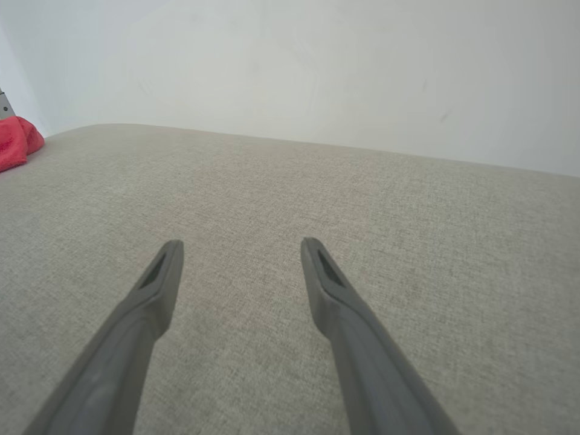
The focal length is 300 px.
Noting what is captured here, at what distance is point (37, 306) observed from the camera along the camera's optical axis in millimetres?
131

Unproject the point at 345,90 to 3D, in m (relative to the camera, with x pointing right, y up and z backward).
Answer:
(0.080, 0.184, -0.457)

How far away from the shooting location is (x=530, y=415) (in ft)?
0.302

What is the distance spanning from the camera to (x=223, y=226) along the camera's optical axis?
0.587 feet

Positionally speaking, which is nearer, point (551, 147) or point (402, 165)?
point (402, 165)

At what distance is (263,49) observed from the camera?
47.9 centimetres

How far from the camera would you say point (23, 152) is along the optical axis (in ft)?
0.991

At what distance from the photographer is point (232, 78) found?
524mm

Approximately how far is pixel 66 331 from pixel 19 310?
3.7 cm

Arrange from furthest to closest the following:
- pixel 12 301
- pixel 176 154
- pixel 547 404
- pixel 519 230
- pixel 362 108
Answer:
pixel 362 108 > pixel 176 154 > pixel 519 230 > pixel 12 301 > pixel 547 404

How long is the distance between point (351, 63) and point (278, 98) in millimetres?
126

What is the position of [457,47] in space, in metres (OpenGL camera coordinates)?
(0.197, 0.201, -0.382)

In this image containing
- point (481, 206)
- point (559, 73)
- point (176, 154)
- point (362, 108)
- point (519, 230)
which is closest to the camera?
point (519, 230)

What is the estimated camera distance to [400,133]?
0.454 meters

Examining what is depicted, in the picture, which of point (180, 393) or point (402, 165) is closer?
point (180, 393)

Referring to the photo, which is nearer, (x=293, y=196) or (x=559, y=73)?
(x=293, y=196)

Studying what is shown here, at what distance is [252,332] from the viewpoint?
118 mm

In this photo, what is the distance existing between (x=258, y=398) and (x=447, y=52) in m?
0.439

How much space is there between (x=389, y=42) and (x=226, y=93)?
27.7 centimetres

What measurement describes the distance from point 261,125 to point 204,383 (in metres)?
0.496

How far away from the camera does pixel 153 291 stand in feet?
0.259

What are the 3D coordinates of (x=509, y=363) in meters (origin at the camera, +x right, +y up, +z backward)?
(0.077, -0.051, -0.106)

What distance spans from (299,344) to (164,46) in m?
0.622
